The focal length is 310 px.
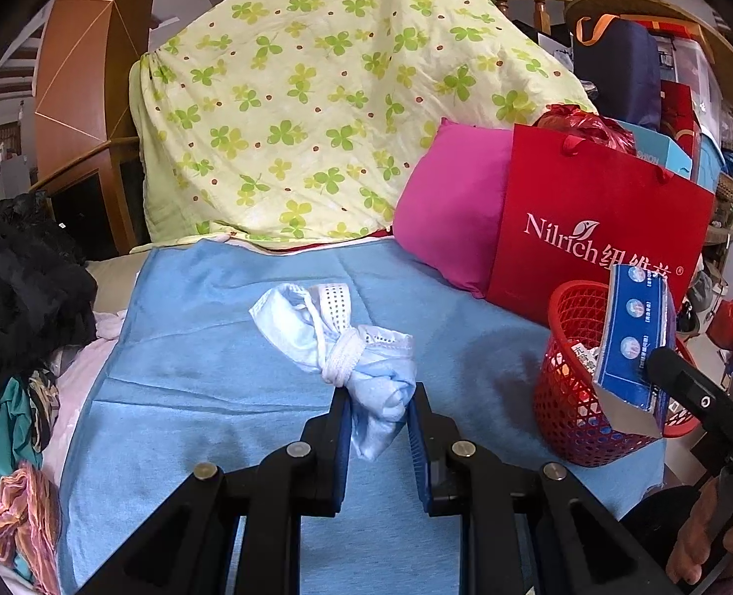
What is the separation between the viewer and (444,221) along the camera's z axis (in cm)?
57.5

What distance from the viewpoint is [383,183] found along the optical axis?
96.3cm

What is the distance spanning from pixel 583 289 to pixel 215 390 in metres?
0.519

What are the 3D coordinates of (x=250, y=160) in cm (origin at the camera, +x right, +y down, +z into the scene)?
(-38.1, -45.1, 87.4)

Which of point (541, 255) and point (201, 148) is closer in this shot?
point (541, 255)

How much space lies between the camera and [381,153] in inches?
36.47

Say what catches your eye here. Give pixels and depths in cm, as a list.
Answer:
- pink pillow (449, 211): 56.0 cm
- blue bedspread (216, 369): 41.5 cm
- basket (569, 399): 23.3 cm
- clover-print quilt (327, 122): 90.0 cm
- red Nilrich paper bag (599, 232): 31.8 cm
- knotted light-blue face mask (346, 341): 11.0 cm

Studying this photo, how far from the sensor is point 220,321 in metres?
0.520

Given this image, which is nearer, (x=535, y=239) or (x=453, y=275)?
(x=535, y=239)

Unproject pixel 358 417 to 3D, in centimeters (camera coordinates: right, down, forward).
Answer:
(-0.3, 4.7, 11.2)

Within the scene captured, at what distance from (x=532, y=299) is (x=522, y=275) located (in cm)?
4.5

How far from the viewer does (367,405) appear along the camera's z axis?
0.103 meters

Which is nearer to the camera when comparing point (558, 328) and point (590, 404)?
point (590, 404)

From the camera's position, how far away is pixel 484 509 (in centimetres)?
5.3

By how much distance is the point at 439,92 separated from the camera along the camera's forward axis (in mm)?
682

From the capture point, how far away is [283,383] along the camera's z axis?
39.1 centimetres

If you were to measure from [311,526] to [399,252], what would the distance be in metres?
0.642

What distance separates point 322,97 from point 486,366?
0.959 metres
